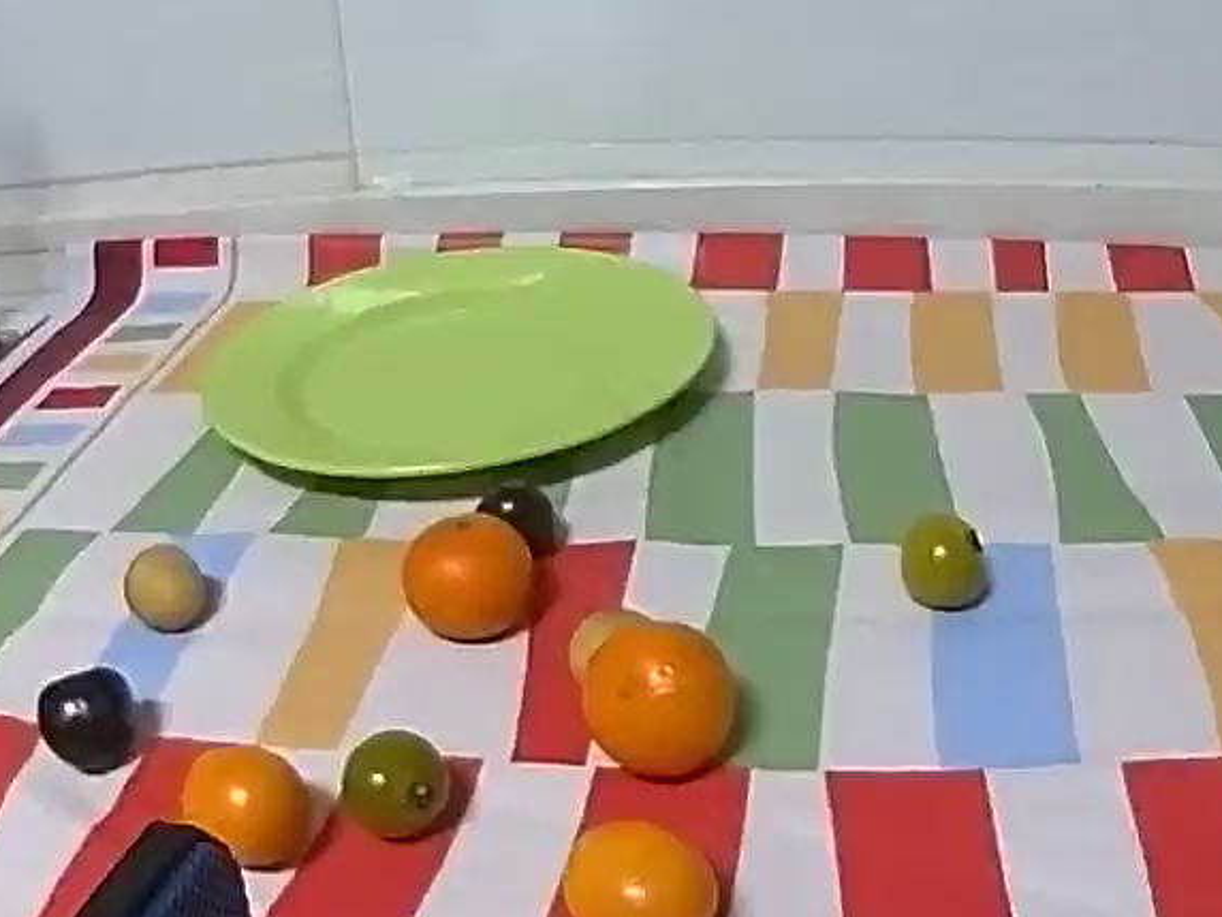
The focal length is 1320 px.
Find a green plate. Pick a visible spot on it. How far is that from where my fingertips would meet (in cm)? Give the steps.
Where the fingertips would meet: at (805, 804), depth ≈ 12.9 cm
Green plate: at (434, 364), depth ≈ 55.7 cm
Forward = object depth - fingertip depth = 55.7 - 12.9 = 42.8 cm
Right of the fingertips ≈ -15.7 cm
Down from the fingertips ≈ -7.0 cm
Straight-line distance = sqrt(forward^2 + right^2 + down^2) = sqrt(42.8^2 + (-15.7)^2 + (-7.0)^2) = 46.1 cm
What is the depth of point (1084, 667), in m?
0.38
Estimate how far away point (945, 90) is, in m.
0.64
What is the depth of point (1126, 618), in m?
0.40
